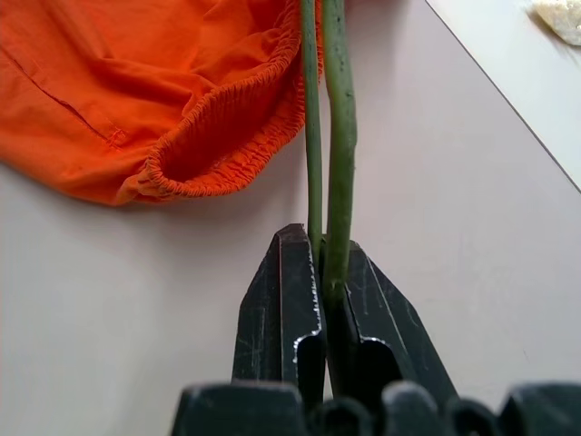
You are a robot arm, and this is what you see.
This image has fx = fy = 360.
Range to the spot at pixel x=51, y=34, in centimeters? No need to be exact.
roughly 18 centimeters

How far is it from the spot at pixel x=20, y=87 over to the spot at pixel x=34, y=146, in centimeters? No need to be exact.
roughly 4 centimeters

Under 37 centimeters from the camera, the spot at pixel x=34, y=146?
yep

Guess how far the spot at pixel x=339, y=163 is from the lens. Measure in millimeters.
roughly 62 millimeters

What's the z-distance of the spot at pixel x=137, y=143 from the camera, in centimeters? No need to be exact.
roughly 16 centimeters

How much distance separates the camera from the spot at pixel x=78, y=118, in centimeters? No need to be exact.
roughly 16 centimeters

